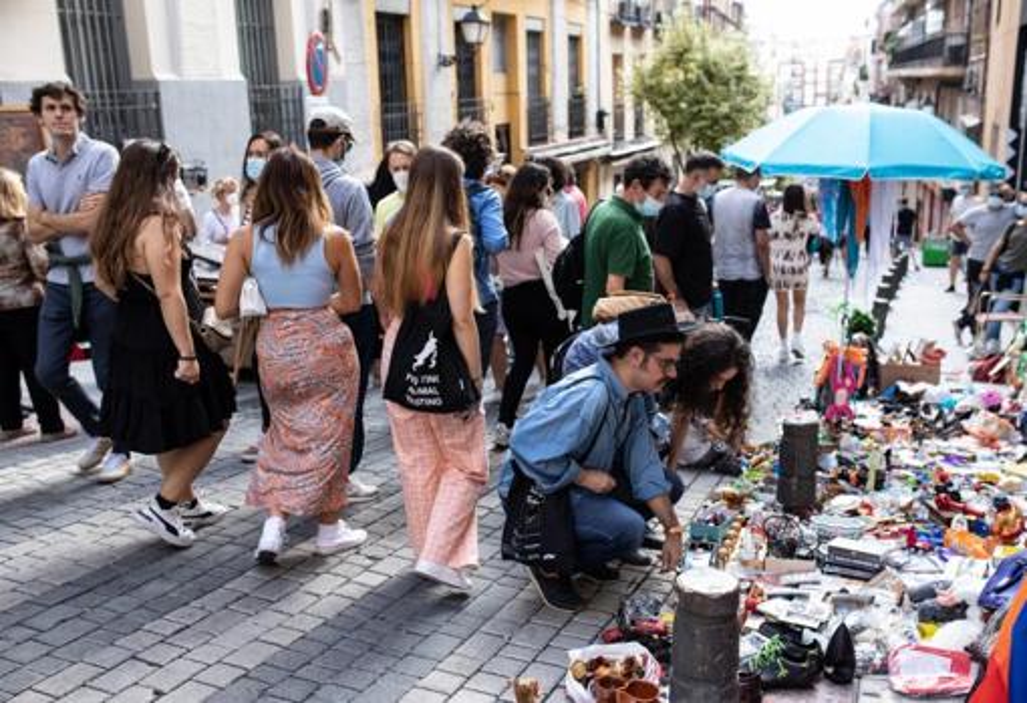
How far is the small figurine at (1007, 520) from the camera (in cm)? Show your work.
Endpoints: (1007, 497), (1007, 544)
True size ≈ 22.2 cm
Size in pixels = 544 - 497 = 47 px
Focal length ≈ 980 px
Depth = focal length * true size / size in pixels = 980 * 22.2 / 47 = 462.9 cm
